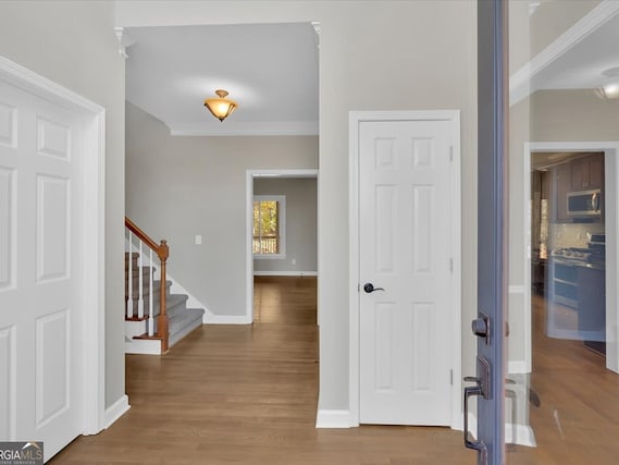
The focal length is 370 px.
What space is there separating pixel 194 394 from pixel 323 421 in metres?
1.17

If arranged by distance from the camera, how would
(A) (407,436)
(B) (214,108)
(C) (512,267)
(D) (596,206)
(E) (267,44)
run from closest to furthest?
1. (D) (596,206)
2. (C) (512,267)
3. (A) (407,436)
4. (E) (267,44)
5. (B) (214,108)

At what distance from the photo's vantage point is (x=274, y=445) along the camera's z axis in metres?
2.31

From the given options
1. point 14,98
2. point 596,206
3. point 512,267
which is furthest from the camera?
point 14,98

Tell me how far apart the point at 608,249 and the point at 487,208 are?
1.25ft

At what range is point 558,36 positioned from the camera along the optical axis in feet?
2.13

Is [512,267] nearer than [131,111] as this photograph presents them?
Yes

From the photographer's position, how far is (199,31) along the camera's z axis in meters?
2.78

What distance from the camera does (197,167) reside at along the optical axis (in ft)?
17.5

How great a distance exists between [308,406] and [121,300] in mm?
1617

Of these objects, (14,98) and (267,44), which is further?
(267,44)

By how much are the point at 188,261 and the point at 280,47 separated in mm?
3364

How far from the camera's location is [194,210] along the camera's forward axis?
209 inches

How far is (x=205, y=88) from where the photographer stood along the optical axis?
13.1 ft

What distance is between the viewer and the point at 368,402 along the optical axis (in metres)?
2.52

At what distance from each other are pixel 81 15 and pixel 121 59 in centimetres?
43

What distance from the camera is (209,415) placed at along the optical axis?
2699mm

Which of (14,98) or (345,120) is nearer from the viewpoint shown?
(14,98)

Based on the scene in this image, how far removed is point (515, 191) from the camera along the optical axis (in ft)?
2.60

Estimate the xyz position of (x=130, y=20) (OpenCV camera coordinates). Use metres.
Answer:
(-1.28, -1.52, 2.69)

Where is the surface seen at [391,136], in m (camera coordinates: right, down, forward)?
(0.56, -0.65, 2.50)

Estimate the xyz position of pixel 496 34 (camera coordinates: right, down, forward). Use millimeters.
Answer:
(407, -430, 787)

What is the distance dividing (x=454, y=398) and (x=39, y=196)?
2.83 metres
